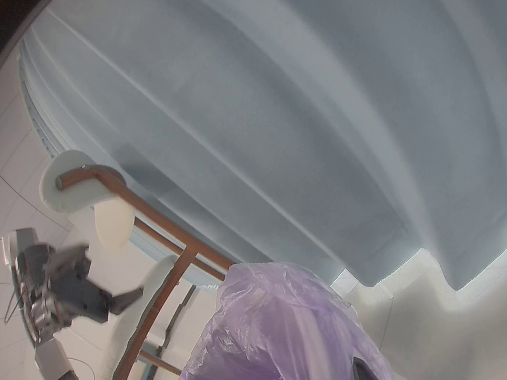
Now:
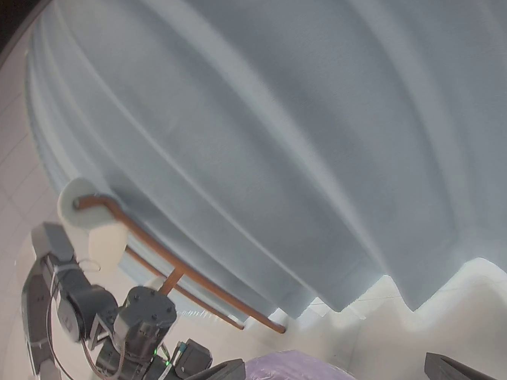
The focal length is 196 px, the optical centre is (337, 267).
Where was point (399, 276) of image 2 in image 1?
[446, 249]
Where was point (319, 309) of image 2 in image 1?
[345, 284]
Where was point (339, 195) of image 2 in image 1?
[389, 151]
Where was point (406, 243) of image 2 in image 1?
[457, 214]
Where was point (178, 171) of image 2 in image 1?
[189, 133]
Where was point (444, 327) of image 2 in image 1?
[486, 309]
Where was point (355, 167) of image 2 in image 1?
[409, 118]
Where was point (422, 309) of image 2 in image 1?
[467, 287]
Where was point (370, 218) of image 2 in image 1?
[422, 181]
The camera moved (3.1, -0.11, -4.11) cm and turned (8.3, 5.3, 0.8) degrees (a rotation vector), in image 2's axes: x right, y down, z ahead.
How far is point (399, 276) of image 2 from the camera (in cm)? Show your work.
Same point in image 1: (446, 249)
Lens distortion: too large to triangulate
Depth ≈ 33.7 cm
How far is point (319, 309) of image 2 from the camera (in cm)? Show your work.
Same point in image 1: (345, 284)
Lens distortion: small
Corrected for the turn = (345, 284) rotated by (-8.3, -5.3, -0.8) degrees = (327, 313)
Shift in x = 327 − 319 = 8 px, too small to triangulate
Depth ≈ 58.5 cm
